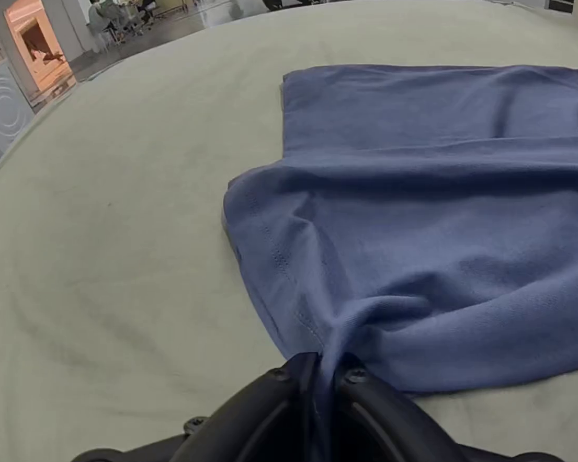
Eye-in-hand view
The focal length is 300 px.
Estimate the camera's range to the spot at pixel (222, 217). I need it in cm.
The camera is 18.0cm from the spot at pixel (222, 217).
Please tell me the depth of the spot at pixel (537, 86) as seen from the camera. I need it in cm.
It's about 20.8cm away.
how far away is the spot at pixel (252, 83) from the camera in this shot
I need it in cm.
Roughly 31.1cm.
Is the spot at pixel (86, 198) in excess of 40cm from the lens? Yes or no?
No.
